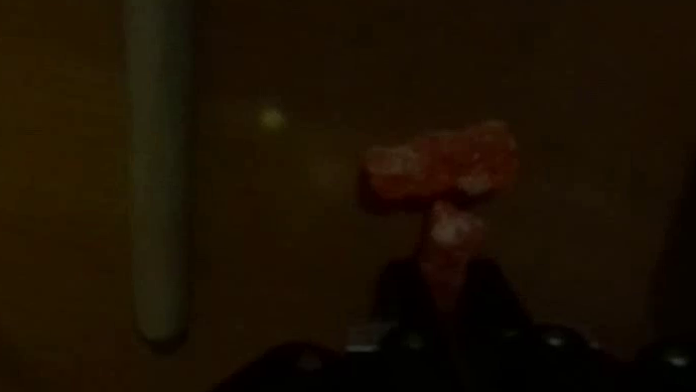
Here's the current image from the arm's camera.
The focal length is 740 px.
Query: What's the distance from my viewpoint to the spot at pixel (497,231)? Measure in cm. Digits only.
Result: 16.4
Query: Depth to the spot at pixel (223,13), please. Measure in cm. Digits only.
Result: 13.0
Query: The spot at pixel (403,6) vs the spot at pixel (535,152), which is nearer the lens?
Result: spot at pixel (403,6)
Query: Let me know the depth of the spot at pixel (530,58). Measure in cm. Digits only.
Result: 14.3
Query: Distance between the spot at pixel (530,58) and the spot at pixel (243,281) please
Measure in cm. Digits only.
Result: 7.6
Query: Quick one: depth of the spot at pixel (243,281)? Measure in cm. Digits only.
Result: 16.2
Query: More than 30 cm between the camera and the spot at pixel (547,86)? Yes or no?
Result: no
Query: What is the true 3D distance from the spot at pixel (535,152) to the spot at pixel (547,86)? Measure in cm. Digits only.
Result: 1.5
